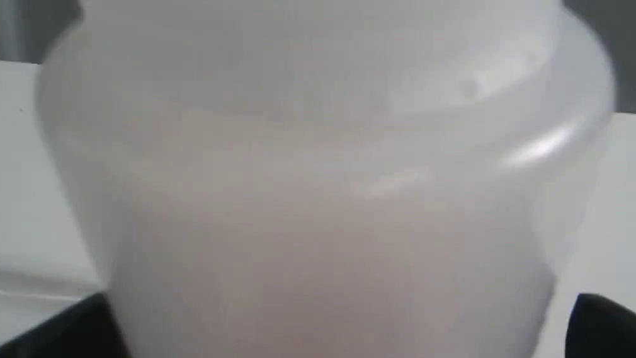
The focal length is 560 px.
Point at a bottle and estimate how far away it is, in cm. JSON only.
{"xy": [330, 252], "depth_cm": 22.9}
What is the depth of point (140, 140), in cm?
28.4
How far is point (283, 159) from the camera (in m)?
0.262
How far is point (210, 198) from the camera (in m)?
0.245
